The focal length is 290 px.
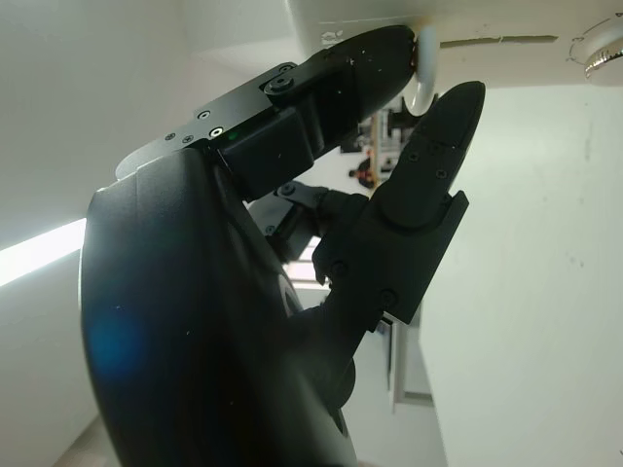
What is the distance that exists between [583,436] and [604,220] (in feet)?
0.490

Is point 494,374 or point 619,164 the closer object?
point 619,164

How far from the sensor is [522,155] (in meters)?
0.267

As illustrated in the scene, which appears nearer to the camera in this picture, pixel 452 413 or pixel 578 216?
pixel 578 216

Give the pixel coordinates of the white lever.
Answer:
[424, 64]

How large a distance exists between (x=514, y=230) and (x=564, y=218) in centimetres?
7.8

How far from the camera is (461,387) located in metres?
0.472

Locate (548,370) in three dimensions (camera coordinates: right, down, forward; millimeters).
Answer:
(202, 119, 235)

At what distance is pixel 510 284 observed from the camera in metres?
0.298

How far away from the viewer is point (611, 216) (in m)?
0.166

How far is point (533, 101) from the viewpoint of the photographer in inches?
9.61

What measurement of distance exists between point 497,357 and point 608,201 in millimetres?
237

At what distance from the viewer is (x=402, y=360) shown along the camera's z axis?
5.027 feet

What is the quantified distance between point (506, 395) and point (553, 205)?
22.1 cm

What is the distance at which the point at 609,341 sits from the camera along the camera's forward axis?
0.169m

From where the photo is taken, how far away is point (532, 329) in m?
0.258

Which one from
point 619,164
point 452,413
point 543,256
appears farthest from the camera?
point 452,413

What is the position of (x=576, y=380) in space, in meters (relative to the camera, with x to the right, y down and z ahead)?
(0.193, 0.110, 0.199)
